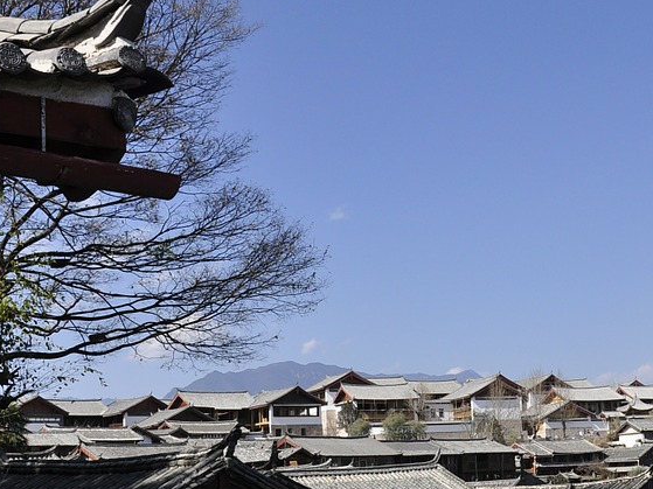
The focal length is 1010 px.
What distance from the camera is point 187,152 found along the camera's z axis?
732 inches

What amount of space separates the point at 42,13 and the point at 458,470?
45.1 meters

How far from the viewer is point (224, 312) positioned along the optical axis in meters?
18.7

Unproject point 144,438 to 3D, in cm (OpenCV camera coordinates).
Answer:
(-1081, 1172, 6244)

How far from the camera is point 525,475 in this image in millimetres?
45671

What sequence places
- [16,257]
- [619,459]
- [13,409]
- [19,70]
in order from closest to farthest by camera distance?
[19,70], [16,257], [13,409], [619,459]

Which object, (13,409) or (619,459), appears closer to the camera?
(13,409)

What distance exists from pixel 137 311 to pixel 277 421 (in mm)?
62887

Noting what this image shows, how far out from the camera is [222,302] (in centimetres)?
1861

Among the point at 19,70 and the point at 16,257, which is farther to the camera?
the point at 16,257

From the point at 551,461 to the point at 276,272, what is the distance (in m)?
50.5

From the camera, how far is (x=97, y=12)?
359cm

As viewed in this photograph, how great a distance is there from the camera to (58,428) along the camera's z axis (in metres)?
75.1

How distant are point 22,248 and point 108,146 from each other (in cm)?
1469

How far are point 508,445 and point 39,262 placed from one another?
1971 inches

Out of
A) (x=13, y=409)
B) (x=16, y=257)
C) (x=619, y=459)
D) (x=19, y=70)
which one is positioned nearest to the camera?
(x=19, y=70)

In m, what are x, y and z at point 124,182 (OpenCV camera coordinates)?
(-0.69, -0.21, 3.64)

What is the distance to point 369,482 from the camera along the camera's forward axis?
1270 inches

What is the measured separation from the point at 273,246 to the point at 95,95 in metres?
15.2

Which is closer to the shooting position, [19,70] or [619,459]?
[19,70]

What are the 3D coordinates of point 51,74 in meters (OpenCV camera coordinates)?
(-0.90, -0.56, 3.51)

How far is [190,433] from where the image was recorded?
6464 centimetres

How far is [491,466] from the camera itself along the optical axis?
5852 centimetres
